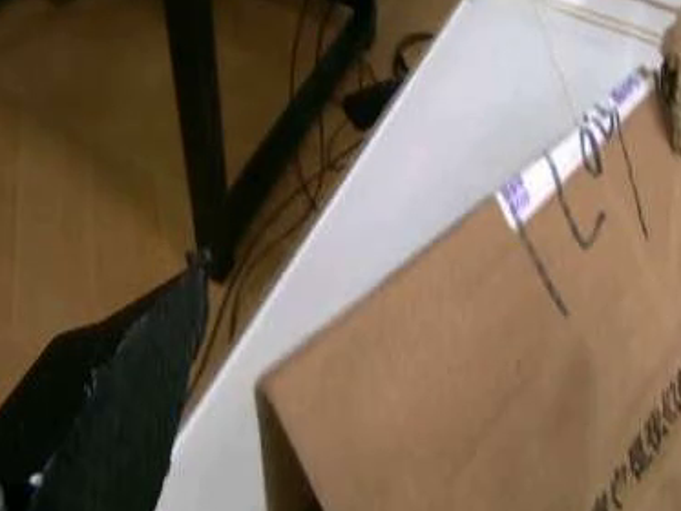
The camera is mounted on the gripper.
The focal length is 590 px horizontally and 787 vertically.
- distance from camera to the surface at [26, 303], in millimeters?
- Roughly 1171mm.
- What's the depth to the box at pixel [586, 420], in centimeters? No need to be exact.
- That's 13cm.
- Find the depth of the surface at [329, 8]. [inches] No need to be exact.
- 69in, roughly.
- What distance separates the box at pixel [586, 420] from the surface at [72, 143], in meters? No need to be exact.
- The distance is about 1.45m.
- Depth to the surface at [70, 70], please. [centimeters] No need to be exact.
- It's 154cm away.
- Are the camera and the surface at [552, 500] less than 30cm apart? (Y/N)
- Y
